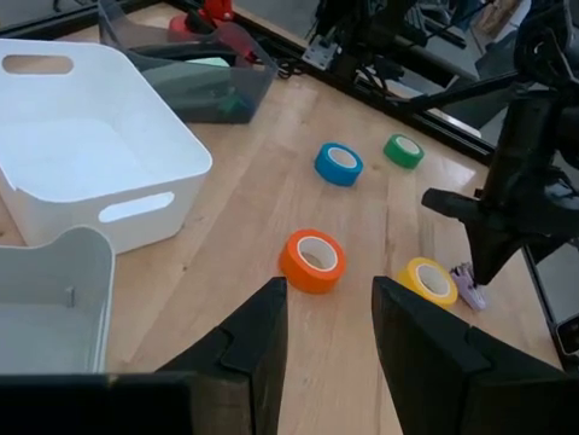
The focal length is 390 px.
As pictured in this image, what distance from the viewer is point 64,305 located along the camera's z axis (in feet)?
0.882

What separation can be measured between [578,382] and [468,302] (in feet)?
1.491

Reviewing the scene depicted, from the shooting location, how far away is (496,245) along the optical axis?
41.7 cm

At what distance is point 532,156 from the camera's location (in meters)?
0.372

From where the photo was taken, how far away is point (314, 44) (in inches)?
32.63

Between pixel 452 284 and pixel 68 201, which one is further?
pixel 452 284

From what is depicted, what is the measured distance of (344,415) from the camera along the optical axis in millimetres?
299

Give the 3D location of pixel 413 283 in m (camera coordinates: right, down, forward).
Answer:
(0.129, 0.068, 0.405)

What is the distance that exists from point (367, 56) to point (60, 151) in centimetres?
57.4

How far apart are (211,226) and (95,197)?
145 millimetres

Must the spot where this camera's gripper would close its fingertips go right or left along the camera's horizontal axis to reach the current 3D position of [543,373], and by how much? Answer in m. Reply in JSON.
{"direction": "right", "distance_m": 0.026}

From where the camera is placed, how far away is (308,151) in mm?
551

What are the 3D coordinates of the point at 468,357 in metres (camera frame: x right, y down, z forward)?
(0.029, 0.023, 0.063)

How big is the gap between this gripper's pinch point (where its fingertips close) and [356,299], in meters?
0.292

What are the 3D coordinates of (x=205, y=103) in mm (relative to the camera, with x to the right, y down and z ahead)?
(-104, -141, 484)

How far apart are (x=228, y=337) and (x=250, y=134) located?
476 mm

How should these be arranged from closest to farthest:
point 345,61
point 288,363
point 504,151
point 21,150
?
1. point 288,363
2. point 21,150
3. point 504,151
4. point 345,61

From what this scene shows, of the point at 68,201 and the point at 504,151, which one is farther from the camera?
the point at 504,151

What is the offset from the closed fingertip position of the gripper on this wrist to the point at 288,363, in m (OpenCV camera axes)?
(-0.011, 0.097, 0.204)

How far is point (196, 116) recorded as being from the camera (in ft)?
1.611

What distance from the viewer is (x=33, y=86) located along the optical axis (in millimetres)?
365

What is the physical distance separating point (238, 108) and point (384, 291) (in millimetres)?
460

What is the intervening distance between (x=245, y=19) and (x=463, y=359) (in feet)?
2.772

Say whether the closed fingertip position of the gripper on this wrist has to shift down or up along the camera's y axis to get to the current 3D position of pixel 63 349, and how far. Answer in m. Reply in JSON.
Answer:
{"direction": "down", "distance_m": 0.066}

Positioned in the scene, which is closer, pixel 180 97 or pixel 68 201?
pixel 68 201

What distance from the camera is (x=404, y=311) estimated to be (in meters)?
0.082

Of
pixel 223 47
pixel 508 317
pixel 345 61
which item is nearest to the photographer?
pixel 508 317
